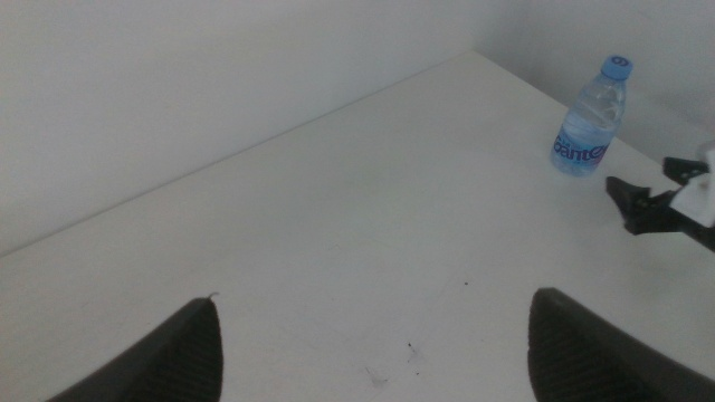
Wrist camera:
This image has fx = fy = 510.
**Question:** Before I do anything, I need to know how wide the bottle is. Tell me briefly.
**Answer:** The bottle is approximately 62 mm in width.

